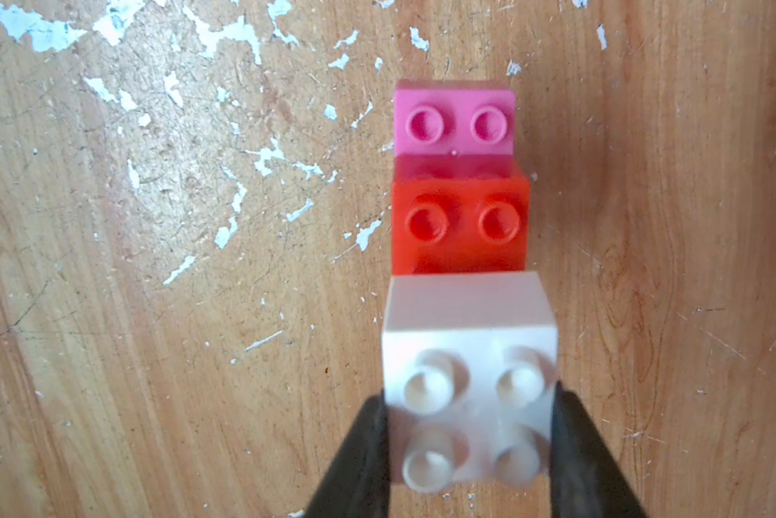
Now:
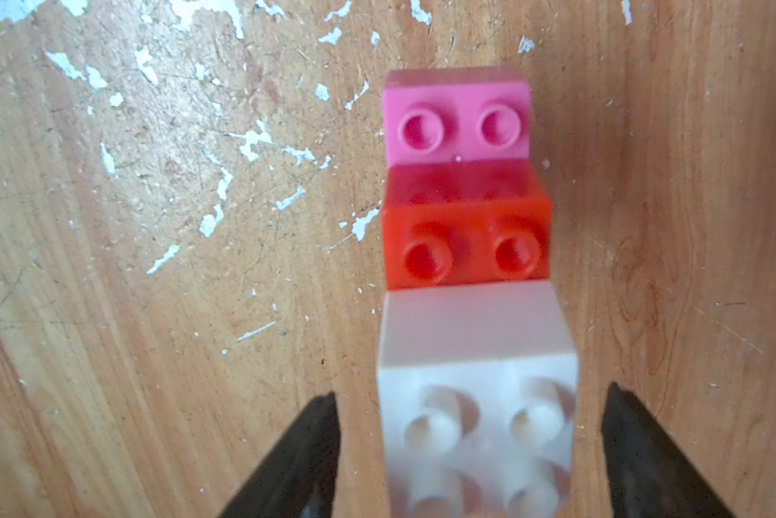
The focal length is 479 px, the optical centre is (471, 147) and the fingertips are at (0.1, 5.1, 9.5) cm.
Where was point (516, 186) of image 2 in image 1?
[503, 172]
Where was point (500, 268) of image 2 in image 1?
[486, 235]
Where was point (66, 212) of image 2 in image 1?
[92, 225]
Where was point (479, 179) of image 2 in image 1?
[472, 168]
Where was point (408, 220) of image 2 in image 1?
[412, 192]
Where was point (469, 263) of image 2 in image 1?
[461, 230]
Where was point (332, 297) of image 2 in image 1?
[336, 306]
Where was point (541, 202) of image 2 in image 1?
[523, 185]
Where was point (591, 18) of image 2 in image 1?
[570, 44]
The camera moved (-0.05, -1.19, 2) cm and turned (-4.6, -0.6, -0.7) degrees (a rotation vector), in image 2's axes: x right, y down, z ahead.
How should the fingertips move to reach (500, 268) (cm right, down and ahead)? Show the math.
In image 1: (486, 235)
Lens distortion: small
Corrected for the turn = (486, 235) rotated by (4.6, 0.6, 0.7) degrees = (490, 196)
Shift in y = 196 − 268 = -72 px
Pixels from centre = 196 − 147 = 49 px
Depth = (focal length × move down − pixels from centre × move ahead) ÷ shift = (479 × (-1.19) − 49 × 2) ÷ (-72) = (-570.01 − 98) ÷ (-72) = -668.01 ÷ (-72) = 9.3 cm
Right of the camera = (x − centre x) × depth ÷ focal length = (500 − 471) × 9.3 ÷ 479 = 0.6 cm
Down from the camera = (y − centre y) × depth ÷ focal length = (268 − 147) × 9.3 ÷ 479 = 2.3 cm
From the fingertips = (right, down, depth) − fingertips = (0.6, 2.3, 9.3) − (0.1, 5.1, 9.5) = (0.5, -2.8, -0.2) cm
Would the fingertips close on that exact spot? no
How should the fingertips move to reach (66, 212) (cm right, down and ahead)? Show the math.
In image 1: (92, 225)
Lens distortion: small
Corrected for the turn = (92, 225) rotated by (4.6, 0.6, 0.7) degrees = (103, 181)
Shift in x = 103 − 66 = 37 px
Pixels from centre = 103 − 471 = -368 px
Depth = (focal length × move right − pixels from centre × move ahead) ÷ shift = (479 × (-0.05) − (-368) × 2) ÷ 37 = (-23.95 − (-736)) ÷ 37 = 712.05 ÷ 37 = 19.2 cm
Right of the camera = (x − centre x) × depth ÷ focal length = (66 − 471) × 19.2 ÷ 479 = -16.2 cm
Down from the camera = (y − centre y) × depth ÷ focal length = (212 − 147) × 19.2 ÷ 479 = 2.6 cm
From the fingertips = (right, down, depth) − fingertips = (-16.2, 2.6, 19.2) − (0.1, 5.1, 9.5) = (-16.3, -2.5, 9.7) cm
Would the fingertips close on that exact spot? no
